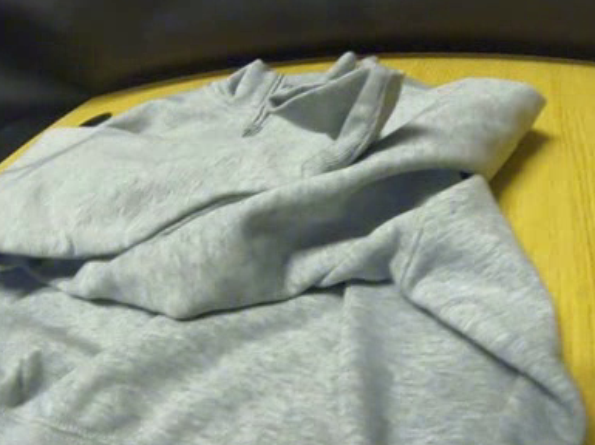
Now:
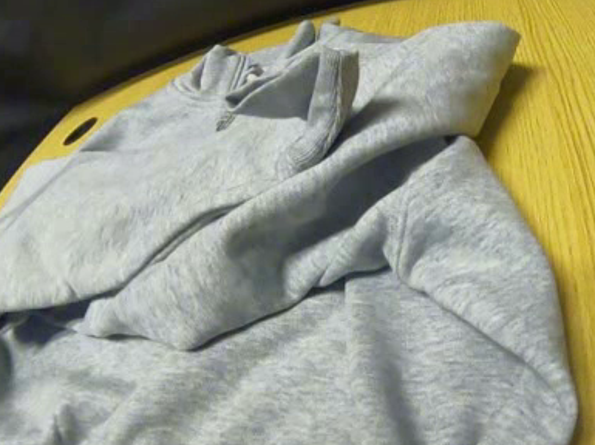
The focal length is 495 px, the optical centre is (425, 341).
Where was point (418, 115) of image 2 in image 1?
[443, 145]
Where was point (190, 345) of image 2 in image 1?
[181, 314]
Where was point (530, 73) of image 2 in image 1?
[548, 140]
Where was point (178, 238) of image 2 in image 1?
[193, 214]
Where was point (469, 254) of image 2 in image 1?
[472, 278]
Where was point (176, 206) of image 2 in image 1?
[195, 189]
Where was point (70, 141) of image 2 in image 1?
[87, 124]
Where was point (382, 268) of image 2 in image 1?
[384, 280]
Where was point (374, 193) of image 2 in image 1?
[390, 210]
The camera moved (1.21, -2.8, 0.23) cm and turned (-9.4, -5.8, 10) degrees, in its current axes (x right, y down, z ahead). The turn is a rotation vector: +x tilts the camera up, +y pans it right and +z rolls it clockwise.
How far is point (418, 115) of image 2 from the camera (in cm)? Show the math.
Same point in image 1: (443, 145)
Lens distortion: too large to triangulate
Estimated depth ≈ 19.3 cm
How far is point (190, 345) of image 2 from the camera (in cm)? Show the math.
Same point in image 1: (181, 314)
Lens distortion: too large to triangulate
Estimated depth ≈ 19.7 cm
